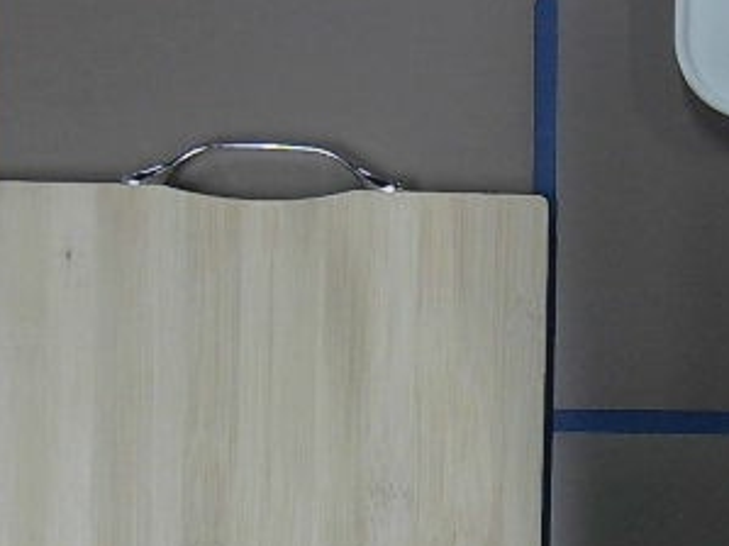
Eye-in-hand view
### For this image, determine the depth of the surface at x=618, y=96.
47cm.

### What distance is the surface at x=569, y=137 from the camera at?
48cm.

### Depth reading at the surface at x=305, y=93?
49cm.

